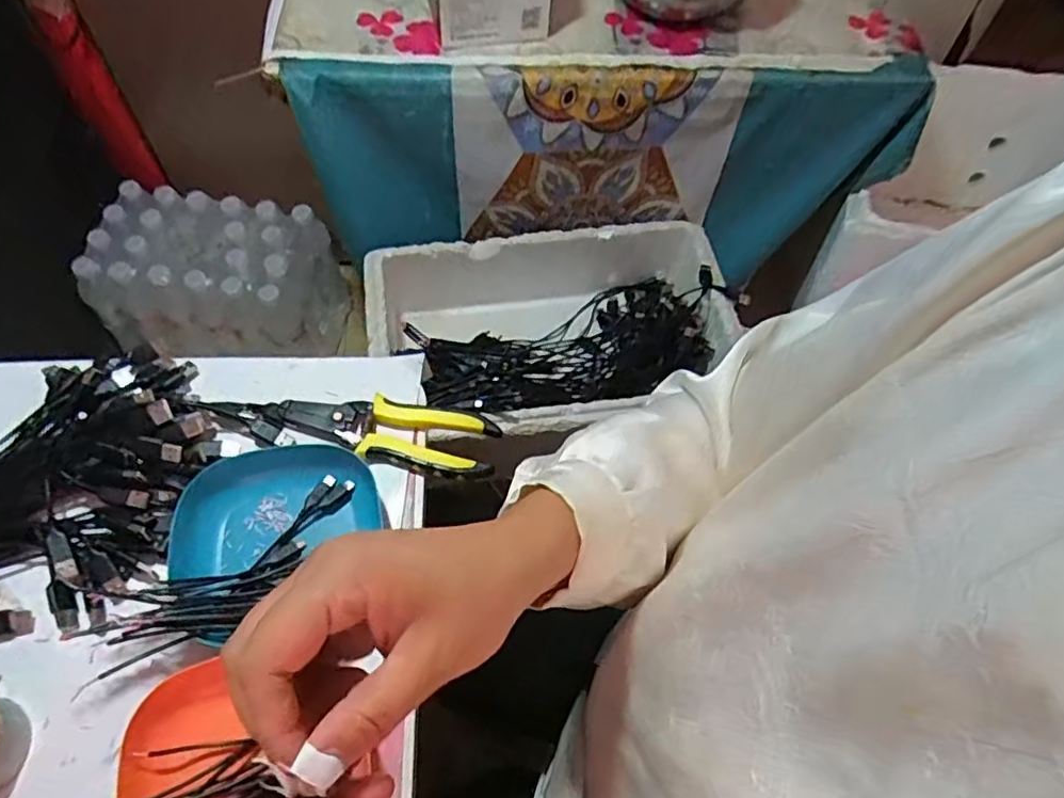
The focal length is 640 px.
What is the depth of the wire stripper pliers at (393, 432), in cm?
49.4
